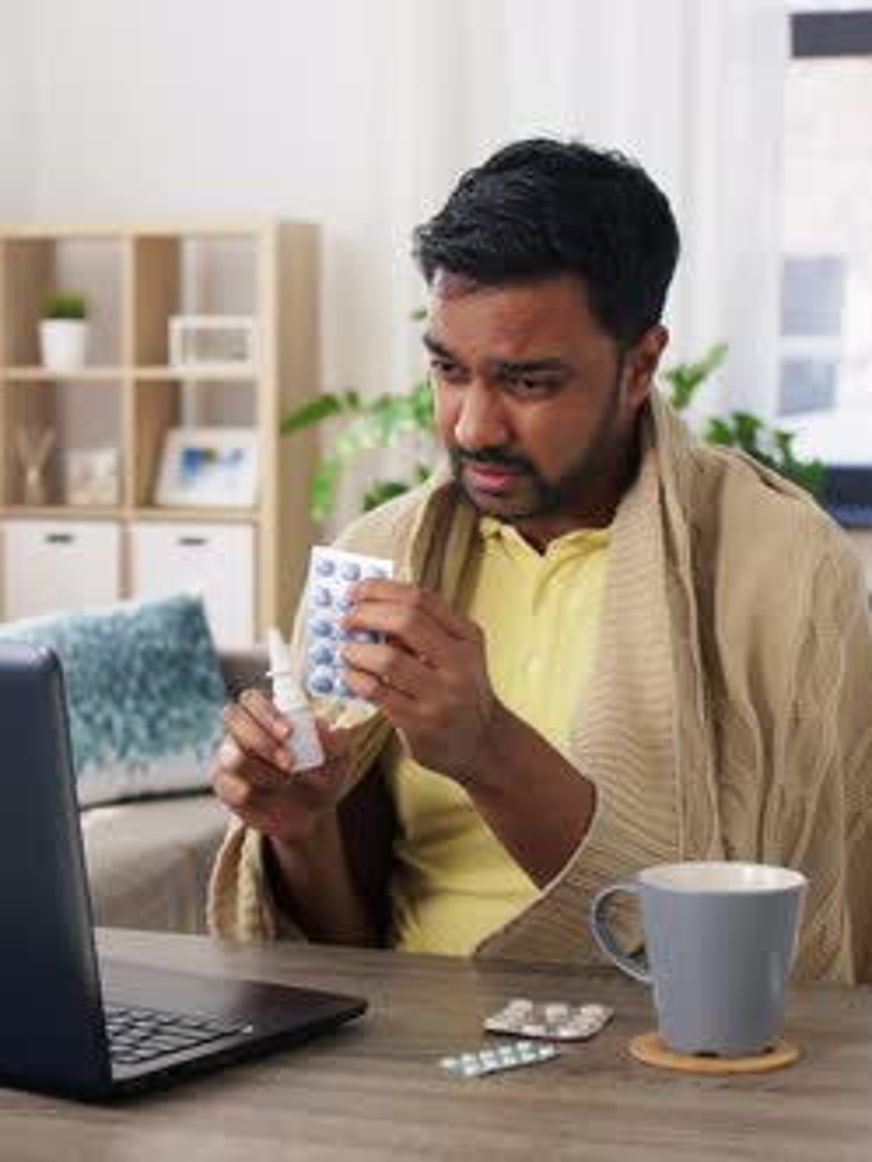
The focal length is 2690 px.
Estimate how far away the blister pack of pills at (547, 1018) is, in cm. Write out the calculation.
Opposite edges: (487, 1017), (608, 1024)
Real size ≈ 6.9 cm
Size in pixels = √((608 − 487)² + (1024 − 1017)²) = 121 px
Distance = focal length × real size / size in pixels = 2690 × 6.9 / 121 = 153.4 cm
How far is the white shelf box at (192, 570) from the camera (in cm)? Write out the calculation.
Opposite edges: (129, 584), (255, 584)
Real size ≈ 29.5 cm
Size in pixels = 255 − 129 = 126 px
Distance = focal length × real size / size in pixels = 2690 × 29.5 / 126 = 629.8 cm
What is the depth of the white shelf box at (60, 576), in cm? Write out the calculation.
Opposite edges: (0, 569), (120, 569)
Real size ≈ 28.8 cm
Size in pixels = 120 − 0 = 120 px
Distance = focal length × real size / size in pixels = 2690 × 28.8 / 120 = 645.6 cm
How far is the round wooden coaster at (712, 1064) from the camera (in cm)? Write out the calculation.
Opposite edges: (628, 1051), (797, 1061)
Real size ≈ 9.1 cm
Size in pixels = √((797 − 628)² + (1061 − 1051)²) = 169 px
Distance = focal length × real size / size in pixels = 2690 × 9.1 / 169 = 144.8 cm
